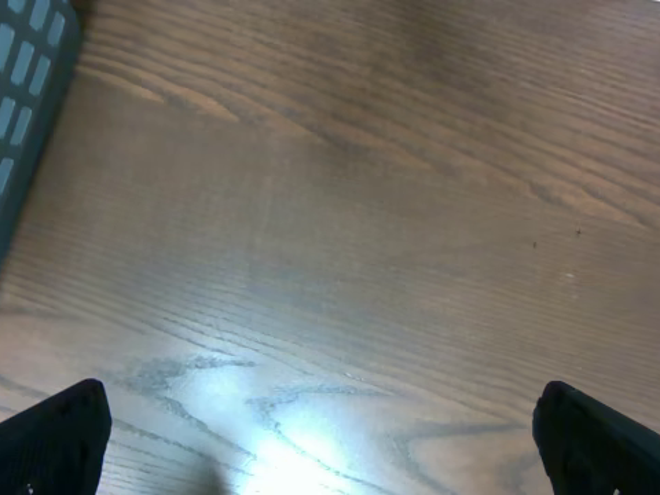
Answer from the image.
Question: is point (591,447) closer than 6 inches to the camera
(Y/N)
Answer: Y

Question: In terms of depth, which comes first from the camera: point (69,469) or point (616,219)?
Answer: Point (69,469) is closest.

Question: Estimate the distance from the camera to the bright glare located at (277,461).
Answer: About 14.2 inches from the camera.

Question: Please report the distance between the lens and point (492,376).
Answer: I'd estimate 14.5 inches.

